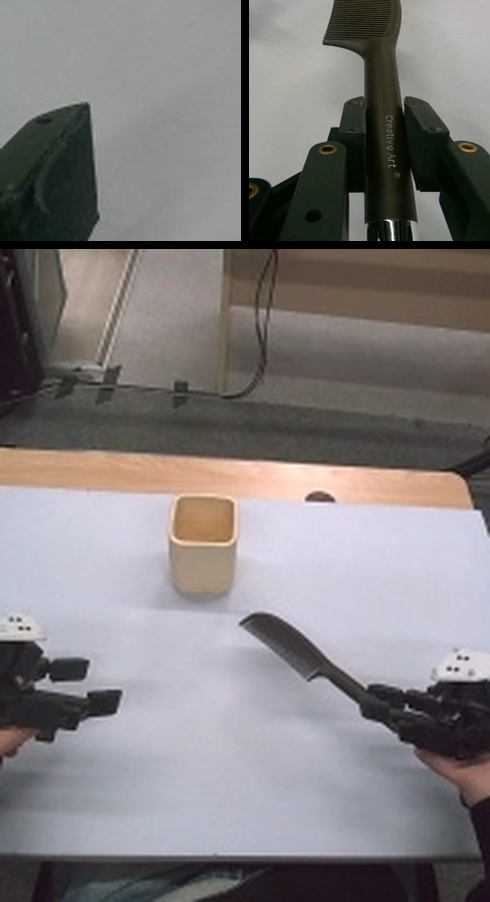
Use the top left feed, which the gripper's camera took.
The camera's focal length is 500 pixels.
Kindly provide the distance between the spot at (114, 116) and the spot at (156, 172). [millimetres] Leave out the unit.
25
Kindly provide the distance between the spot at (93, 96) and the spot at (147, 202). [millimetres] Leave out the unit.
43
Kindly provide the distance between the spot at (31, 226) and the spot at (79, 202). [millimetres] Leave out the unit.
20
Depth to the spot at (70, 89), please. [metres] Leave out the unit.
0.180
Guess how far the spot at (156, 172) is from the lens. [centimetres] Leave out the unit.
17.1
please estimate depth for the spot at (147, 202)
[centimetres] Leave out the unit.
16.5
